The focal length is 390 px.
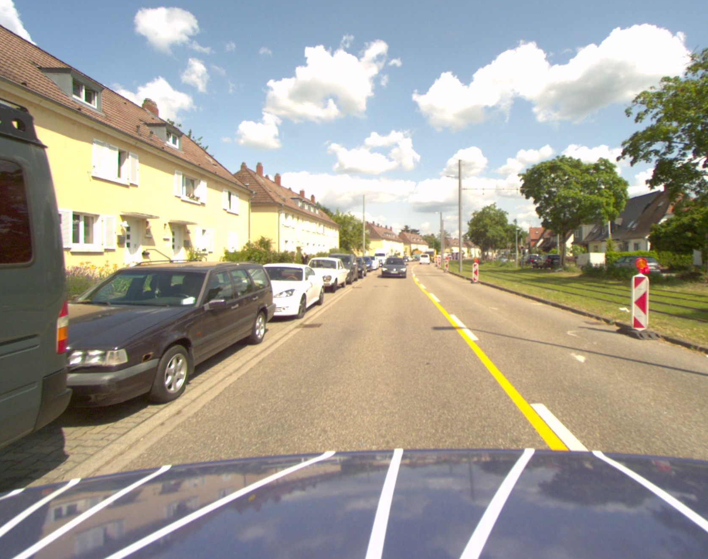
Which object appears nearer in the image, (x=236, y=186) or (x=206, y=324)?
(x=206, y=324)

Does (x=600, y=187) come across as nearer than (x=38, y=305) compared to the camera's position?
No

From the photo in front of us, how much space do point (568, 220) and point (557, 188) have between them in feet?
22.9

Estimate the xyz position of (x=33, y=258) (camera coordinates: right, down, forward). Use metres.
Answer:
(-1.98, -0.14, 2.69)

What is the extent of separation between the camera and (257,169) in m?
41.9

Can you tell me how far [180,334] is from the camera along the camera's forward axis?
4732 millimetres

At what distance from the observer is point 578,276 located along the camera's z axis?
31.7 meters

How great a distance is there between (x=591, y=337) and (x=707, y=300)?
11249 millimetres

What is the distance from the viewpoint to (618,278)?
859 inches

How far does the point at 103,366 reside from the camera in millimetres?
3799

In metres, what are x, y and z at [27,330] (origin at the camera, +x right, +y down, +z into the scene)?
(-1.89, 0.29, 2.55)

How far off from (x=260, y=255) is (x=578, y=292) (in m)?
19.3

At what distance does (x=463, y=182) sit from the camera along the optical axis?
33.0 m

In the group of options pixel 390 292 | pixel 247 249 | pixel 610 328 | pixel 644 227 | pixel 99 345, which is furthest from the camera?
pixel 644 227

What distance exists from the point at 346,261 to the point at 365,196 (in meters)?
38.5

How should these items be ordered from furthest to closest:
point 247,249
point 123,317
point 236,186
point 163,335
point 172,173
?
1. point 247,249
2. point 236,186
3. point 172,173
4. point 123,317
5. point 163,335

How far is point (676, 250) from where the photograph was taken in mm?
28024

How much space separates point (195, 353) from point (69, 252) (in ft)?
41.1

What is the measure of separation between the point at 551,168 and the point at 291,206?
85.3ft

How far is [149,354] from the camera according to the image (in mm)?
4225

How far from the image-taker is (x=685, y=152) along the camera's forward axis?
17.7 metres

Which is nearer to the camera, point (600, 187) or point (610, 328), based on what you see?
point (610, 328)

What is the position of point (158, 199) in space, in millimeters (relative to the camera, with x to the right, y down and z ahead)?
(-9135, -3911, 19560)
